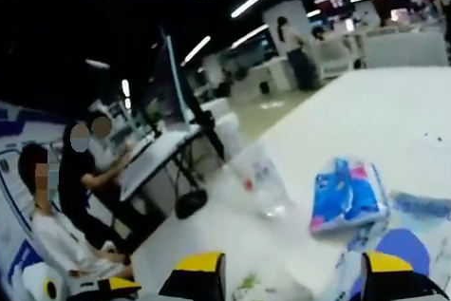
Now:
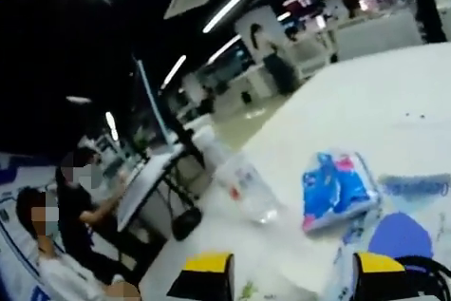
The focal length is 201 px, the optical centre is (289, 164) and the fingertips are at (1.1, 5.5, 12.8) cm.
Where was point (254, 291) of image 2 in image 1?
[257, 282]
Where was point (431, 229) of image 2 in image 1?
[432, 250]
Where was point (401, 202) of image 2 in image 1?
[408, 220]
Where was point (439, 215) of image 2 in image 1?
[442, 238]
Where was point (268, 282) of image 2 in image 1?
[271, 276]
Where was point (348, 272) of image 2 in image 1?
[349, 277]
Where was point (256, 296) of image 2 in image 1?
[258, 288]
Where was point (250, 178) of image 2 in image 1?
[266, 171]
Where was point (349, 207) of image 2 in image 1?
[358, 216]
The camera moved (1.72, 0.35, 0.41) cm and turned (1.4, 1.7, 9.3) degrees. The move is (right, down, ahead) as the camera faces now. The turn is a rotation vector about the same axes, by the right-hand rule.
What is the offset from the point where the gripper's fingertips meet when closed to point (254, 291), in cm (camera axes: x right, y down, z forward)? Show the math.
In image 1: (257, 282)
Lens distortion: too large to triangulate
Depth ~ 16.9 cm
Right of the camera ~ -3.4 cm
Down from the camera ~ 12.6 cm
Offset = (right, down, depth) - fingertips = (-3.4, 12.6, 16.9) - (1.1, 5.5, 12.8) = (-4.5, 7.1, 4.1) cm
Between the fingers? no
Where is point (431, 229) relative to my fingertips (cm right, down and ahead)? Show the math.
In image 1: (432, 250)
Lens distortion: too large to triangulate
Depth ~ 16.8 cm
Right of the camera ~ 15.3 cm
Down from the camera ~ 7.0 cm
Offset = (right, down, depth) - fingertips = (15.3, 7.0, 16.8) - (1.1, 5.5, 12.8) = (14.2, 1.5, 4.0) cm
Between the fingers? no
